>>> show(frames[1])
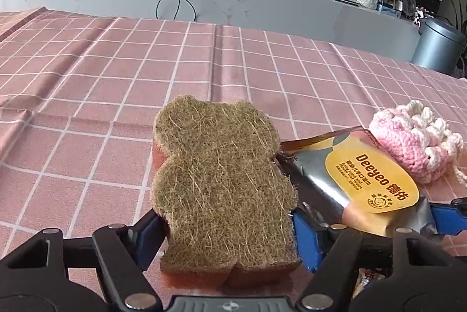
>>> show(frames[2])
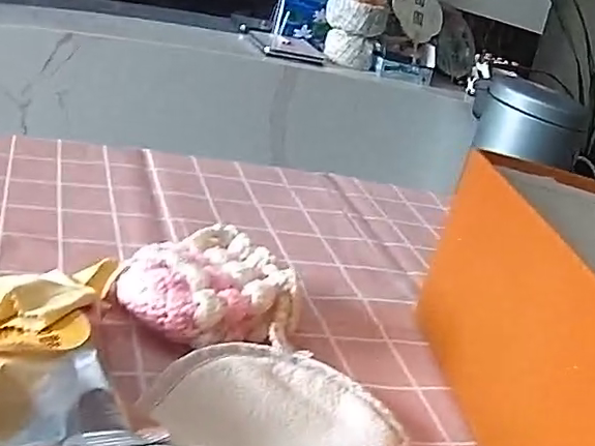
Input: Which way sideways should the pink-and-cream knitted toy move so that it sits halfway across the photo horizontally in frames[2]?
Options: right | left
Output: right
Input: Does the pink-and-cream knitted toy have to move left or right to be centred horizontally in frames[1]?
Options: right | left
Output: left
